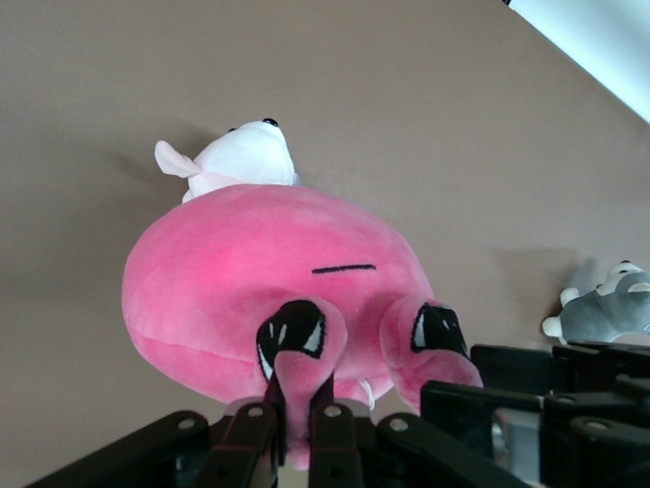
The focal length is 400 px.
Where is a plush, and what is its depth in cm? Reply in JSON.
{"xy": [256, 282], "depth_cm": 17.9}
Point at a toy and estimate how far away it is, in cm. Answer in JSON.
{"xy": [612, 310], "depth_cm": 67.2}
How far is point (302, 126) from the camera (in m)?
0.530
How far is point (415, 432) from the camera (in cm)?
10.7
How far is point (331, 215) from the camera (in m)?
0.194
